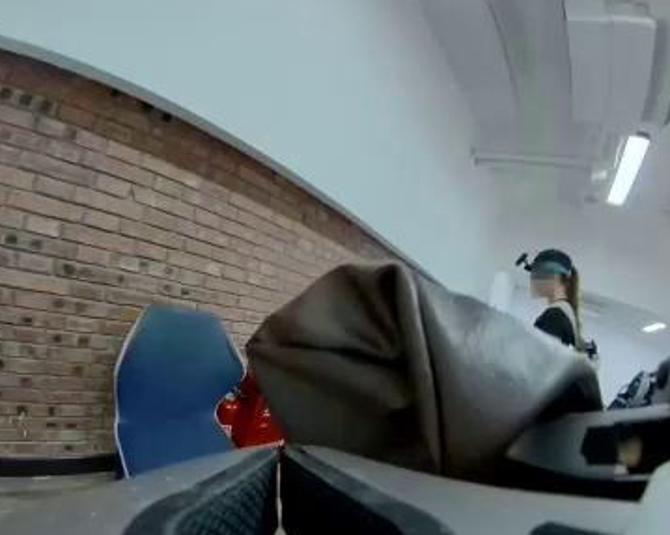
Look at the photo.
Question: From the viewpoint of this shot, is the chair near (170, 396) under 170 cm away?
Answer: yep

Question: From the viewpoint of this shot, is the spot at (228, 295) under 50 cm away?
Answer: nope

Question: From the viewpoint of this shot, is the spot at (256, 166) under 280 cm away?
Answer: yep

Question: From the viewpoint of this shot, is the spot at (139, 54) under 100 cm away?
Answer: yep

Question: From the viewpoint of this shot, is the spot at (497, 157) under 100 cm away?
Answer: nope

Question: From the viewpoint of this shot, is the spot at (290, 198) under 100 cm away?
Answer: nope

